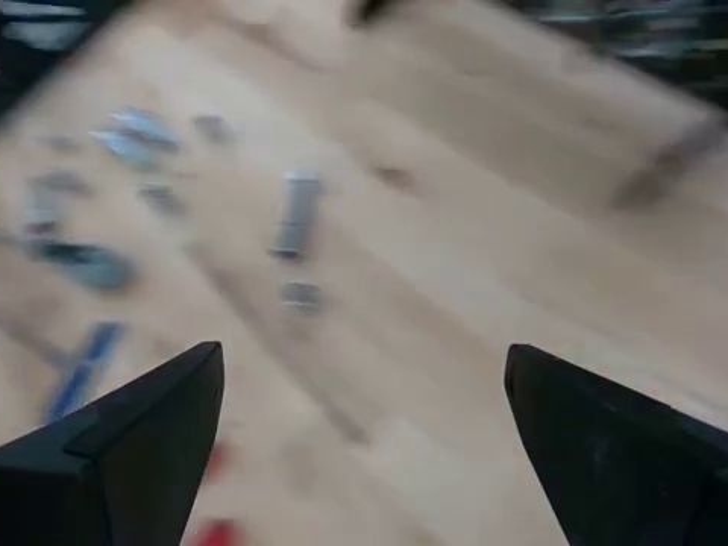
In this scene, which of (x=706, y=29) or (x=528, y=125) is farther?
(x=528, y=125)

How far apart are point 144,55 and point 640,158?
44.7cm

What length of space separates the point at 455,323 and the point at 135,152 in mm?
309

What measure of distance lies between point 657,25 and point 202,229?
0.976 ft

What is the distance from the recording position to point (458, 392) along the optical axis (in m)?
0.260

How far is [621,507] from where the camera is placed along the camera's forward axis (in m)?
0.075

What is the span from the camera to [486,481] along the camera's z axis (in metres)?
0.239

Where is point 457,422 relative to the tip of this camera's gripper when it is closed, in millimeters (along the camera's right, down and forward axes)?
(46, 57, 144)

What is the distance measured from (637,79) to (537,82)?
0.057m

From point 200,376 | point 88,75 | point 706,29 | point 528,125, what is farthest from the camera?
point 88,75

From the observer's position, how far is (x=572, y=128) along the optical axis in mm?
311

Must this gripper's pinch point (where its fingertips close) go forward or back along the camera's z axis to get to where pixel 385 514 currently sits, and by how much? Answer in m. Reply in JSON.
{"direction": "forward", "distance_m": 0.133}

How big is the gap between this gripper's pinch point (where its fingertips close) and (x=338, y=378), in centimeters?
17.5

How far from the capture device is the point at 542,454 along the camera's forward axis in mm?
94

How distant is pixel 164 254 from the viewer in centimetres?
35.4

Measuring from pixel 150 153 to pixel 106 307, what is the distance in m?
0.141

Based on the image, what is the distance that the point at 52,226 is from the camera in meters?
0.401

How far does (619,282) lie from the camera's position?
26.4 centimetres

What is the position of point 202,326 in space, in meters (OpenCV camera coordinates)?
(-0.108, 0.036, 0.318)

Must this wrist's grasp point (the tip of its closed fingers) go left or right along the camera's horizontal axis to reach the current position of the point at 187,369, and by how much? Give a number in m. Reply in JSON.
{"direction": "left", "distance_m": 0.032}

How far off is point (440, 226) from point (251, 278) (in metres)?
0.128

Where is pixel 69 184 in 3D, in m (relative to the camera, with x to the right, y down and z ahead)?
(-0.268, -0.081, 0.420)

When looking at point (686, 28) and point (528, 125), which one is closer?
point (686, 28)

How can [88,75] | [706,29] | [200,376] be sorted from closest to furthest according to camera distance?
[200,376], [706,29], [88,75]

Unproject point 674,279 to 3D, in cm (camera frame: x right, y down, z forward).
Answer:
(15.4, 0.3, 25.8)

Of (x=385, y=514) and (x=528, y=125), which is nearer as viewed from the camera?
(x=385, y=514)

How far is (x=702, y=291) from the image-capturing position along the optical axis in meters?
0.252
